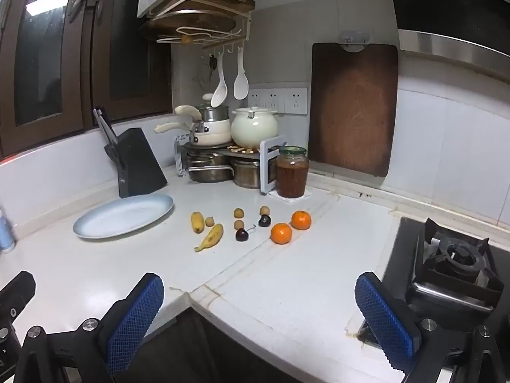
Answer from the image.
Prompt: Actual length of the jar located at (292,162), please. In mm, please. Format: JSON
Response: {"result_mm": 155}

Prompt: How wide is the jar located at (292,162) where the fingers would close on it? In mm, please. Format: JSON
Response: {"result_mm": 92}

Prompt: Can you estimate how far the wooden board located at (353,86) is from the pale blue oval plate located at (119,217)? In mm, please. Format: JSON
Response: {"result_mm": 782}

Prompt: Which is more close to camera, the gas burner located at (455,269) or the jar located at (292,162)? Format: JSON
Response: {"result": "gas burner"}

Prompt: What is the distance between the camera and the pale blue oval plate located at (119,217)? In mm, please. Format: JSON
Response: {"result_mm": 597}

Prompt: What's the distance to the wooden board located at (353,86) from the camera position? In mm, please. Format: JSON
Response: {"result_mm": 581}

